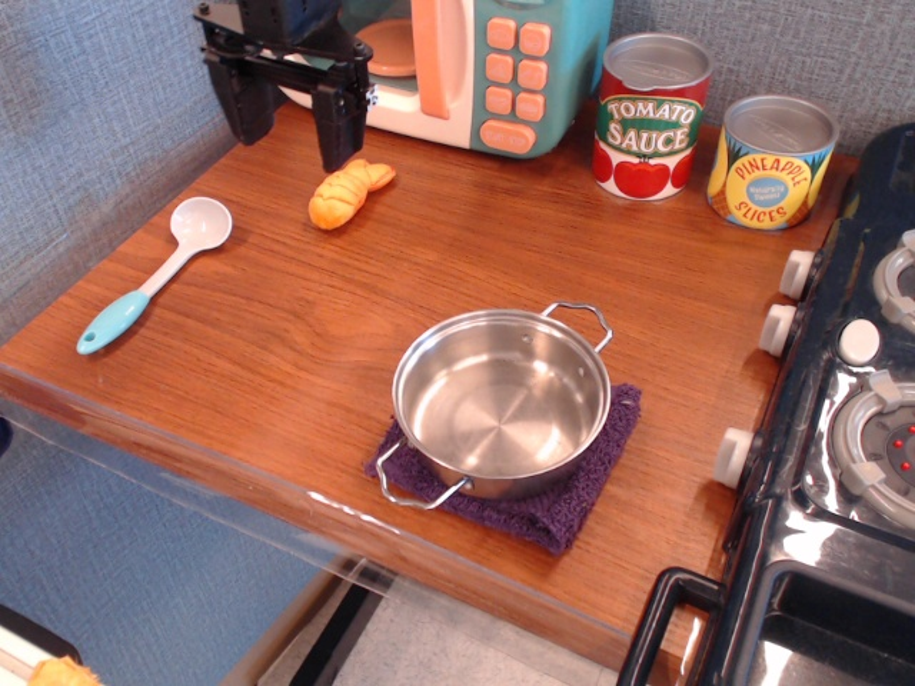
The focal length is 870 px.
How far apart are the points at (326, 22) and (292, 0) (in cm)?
2.8
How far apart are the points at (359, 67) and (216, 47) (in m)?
0.084
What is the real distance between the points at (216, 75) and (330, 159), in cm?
7.1
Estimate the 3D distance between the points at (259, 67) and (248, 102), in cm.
2.7
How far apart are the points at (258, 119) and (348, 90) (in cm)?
7.7
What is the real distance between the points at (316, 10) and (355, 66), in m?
0.037
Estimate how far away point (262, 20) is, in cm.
40.2
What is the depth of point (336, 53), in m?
0.401
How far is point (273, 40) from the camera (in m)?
0.407
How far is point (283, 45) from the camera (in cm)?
40.6
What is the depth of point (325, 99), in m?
0.412
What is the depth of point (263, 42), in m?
0.410
